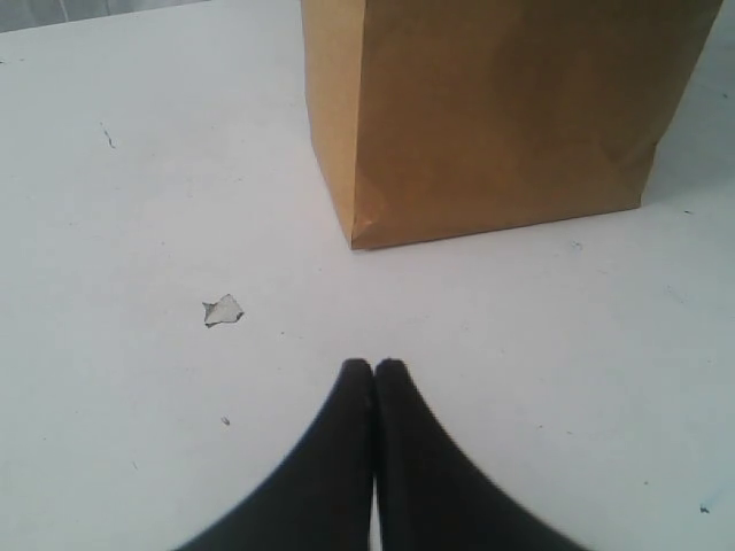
* **pixel column 616, row 90 depth (from camera):** 0.31 m.
* **the small paper scrap near column 224, row 311 camera distance:** 0.31 m.
* **depth order pixel column 710, row 273 vs pixel column 269, row 354 - farther:** Pixel column 710, row 273.
* **estimated depth of pixel column 29, row 455:** 0.24 m.
